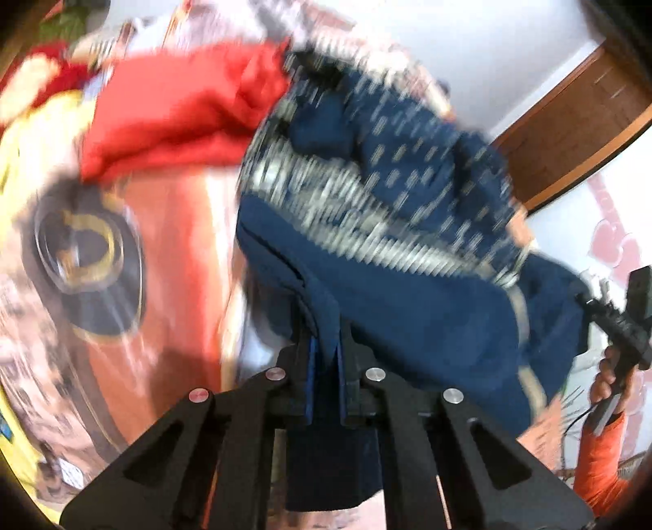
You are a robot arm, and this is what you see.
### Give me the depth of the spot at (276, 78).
about 0.230 metres

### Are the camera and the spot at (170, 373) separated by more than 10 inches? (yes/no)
no

